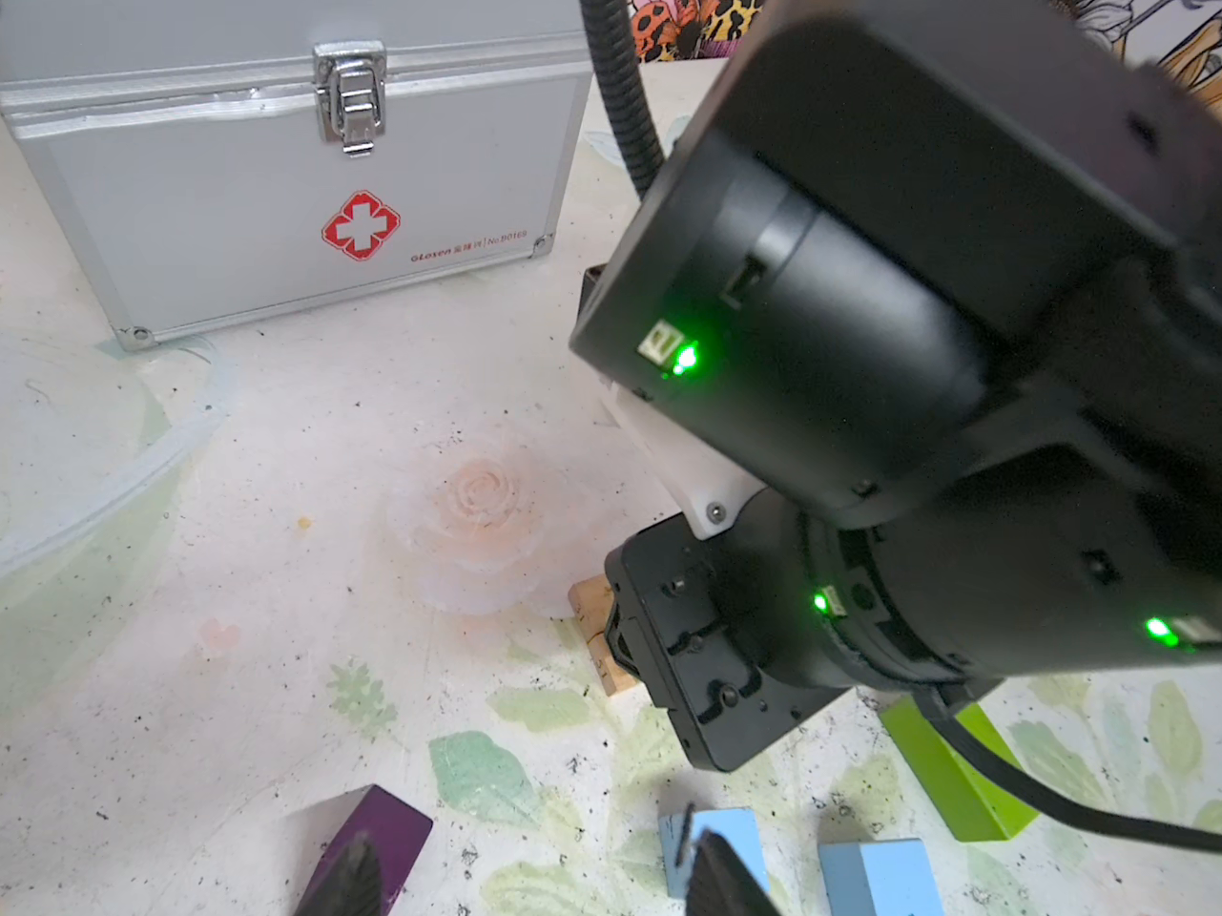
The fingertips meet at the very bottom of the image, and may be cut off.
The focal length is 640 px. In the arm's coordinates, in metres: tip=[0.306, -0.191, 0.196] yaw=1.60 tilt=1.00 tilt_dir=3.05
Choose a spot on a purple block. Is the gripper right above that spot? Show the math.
Purple block: at (399, 828)
Where the gripper would land: (451, 902)
Gap right in the picture ≈ -0.022 m
Gap up in the picture ≈ 0.023 m
Picture right, in the arm's axes = (cos(yaw), sin(yaw)) = (cos(1.60), sin(1.60)) = (-0.029, 1.000)
Picture up, in the arm's axes = (-sin(yaw), cos(yaw)) = (-1.000, -0.029)
Move = gap right × picture right + gap up × picture up = -0.022 × (-0.029, 1.000) + 0.023 × (-1.000, -0.029) = (-0.022, -0.023) m
New position = tip + move = (0.306, -0.191) + (-0.022, -0.023) = (0.284, -0.214) m
Length of the move = √((-0.022)² + (-0.023)²) = 0.032 m
Lined up (within 0.02 m)? 0.032 ≥ 0.02, so no
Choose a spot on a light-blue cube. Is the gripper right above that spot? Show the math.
Light-blue cube: at (881, 880)
Where the gripper would land: (451, 902)
Gap right in the picture ≈ 0.167 m
Gap up in the picture ≈ 0.004 m
Picture right, in the arm's axes = (cos(yaw), sin(yaw)) = (cos(1.60), sin(1.60)) = (-0.029, 1.000)
Picture up, in the arm's axes = (-sin(yaw), cos(yaw)) = (-1.000, -0.029)
Move = gap right × picture right + gap up × picture up = 0.167 × (-0.029, 1.000) + 0.004 × (-1.000, -0.029) = (-0.009, 0.167) m
New position = tip + move = (0.306, -0.191) + (-0.009, 0.167) = (0.297, -0.024) m
Length of the move = √((-0.009)² + 0.167²) = 0.167 m
Lined up (within 0.02 m)? 0.167 ≥ 0.02, so no
